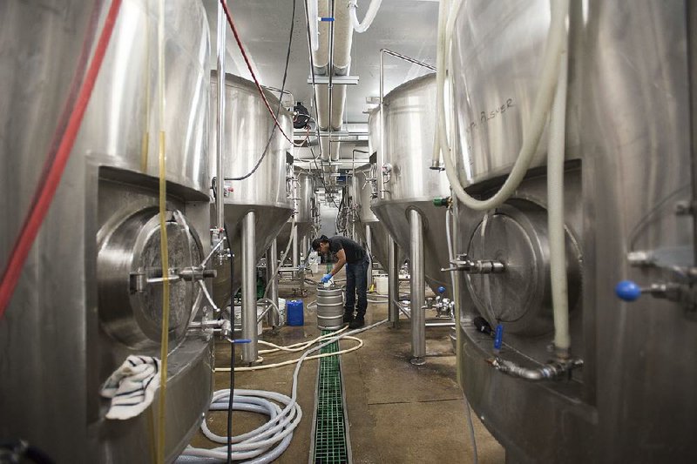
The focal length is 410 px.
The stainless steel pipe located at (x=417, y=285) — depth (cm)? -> about 399.1 cm
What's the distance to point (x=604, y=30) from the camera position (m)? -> about 1.240 m
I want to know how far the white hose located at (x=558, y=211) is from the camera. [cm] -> about 127.2 cm
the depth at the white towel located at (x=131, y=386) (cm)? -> about 137.4 cm
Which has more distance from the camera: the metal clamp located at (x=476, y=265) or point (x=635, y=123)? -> the metal clamp located at (x=476, y=265)
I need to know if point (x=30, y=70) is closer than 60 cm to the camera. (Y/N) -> N
